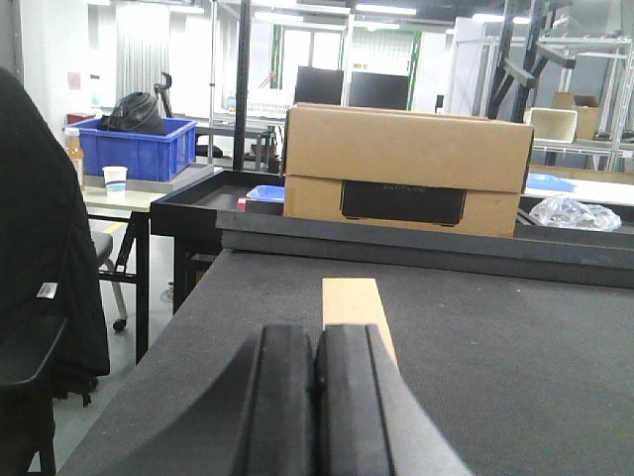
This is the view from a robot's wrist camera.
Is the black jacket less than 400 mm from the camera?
No.

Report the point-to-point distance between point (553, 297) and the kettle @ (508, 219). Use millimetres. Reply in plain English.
The camera can't see the kettle from here.

